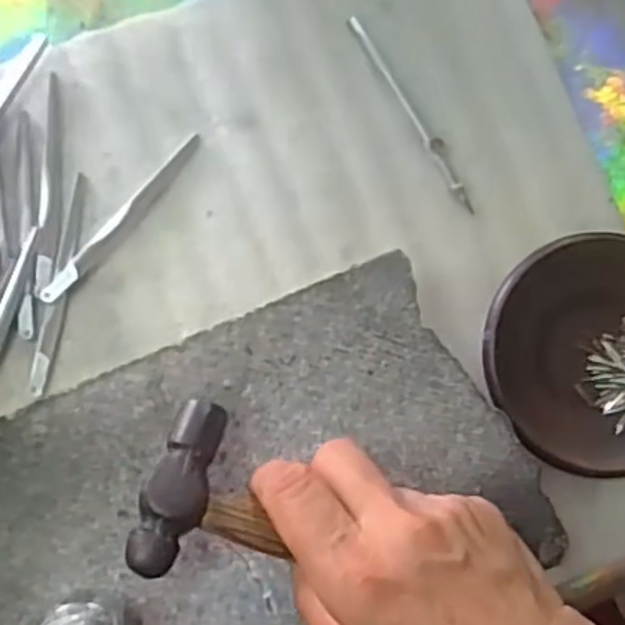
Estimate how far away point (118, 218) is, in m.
0.371
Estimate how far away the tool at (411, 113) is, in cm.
39.4
